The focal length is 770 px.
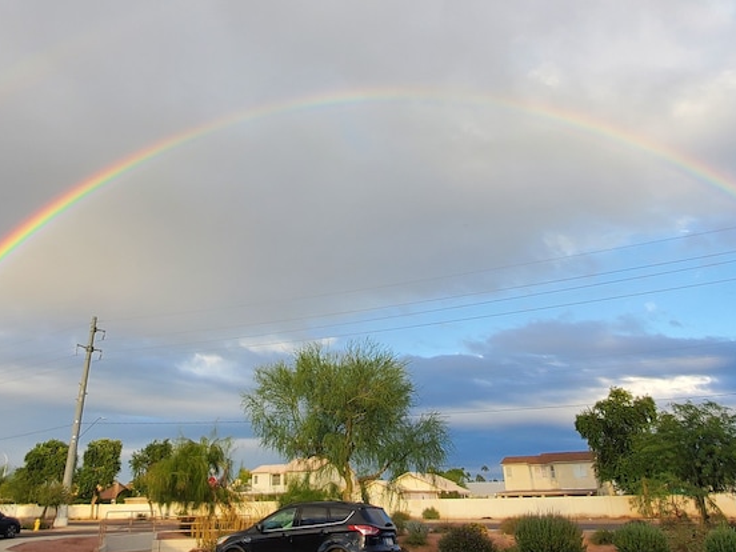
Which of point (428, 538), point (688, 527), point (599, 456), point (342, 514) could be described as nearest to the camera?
point (342, 514)

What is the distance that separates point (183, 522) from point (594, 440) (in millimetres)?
55791

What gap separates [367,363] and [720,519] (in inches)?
470

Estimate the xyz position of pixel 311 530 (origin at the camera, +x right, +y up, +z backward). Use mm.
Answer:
(-1279, -5429, -17832)

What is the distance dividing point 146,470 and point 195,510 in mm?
2626

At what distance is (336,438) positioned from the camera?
28451 millimetres

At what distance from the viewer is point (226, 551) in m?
19.0

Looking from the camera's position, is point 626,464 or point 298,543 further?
point 626,464

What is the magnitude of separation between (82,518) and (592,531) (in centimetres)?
4383

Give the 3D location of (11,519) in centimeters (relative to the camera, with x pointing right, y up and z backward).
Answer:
(-1885, -1252, -4224)

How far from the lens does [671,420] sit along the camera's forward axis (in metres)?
22.8

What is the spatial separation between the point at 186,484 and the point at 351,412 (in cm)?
669

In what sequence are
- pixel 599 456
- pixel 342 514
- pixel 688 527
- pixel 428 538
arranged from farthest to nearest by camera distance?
1. pixel 599 456
2. pixel 428 538
3. pixel 688 527
4. pixel 342 514

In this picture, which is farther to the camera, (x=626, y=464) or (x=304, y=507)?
(x=626, y=464)

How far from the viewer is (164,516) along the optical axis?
34888 millimetres

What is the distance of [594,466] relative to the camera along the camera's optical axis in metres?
84.0

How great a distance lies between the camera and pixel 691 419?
2236 cm

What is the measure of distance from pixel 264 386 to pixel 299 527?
12049 millimetres

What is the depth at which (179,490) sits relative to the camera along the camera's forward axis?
2933cm

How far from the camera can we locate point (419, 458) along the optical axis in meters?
29.8

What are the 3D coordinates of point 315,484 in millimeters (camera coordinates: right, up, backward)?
(-1936, -7243, -28809)

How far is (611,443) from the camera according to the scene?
77511 millimetres
